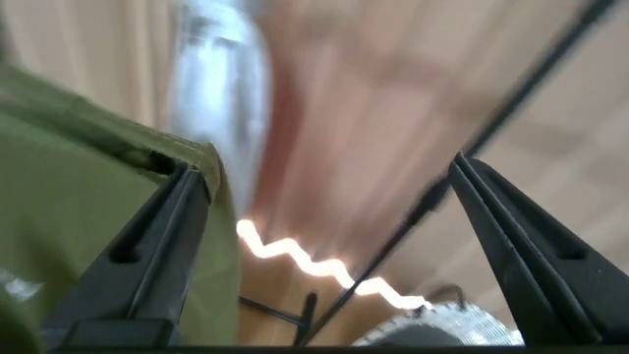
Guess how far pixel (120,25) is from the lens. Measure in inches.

about 28.6in

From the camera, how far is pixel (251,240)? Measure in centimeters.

about 113.7cm

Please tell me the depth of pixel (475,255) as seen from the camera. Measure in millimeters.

about 851mm

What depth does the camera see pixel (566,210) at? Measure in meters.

about 0.775m

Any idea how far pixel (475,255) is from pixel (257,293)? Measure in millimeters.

about 660mm

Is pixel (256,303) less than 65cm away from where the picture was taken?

no

